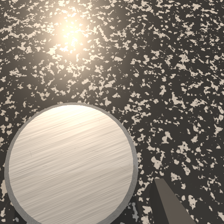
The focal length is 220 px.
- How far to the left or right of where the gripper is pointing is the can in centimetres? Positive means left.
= -0.5
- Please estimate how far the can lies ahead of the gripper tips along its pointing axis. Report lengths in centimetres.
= 0.9
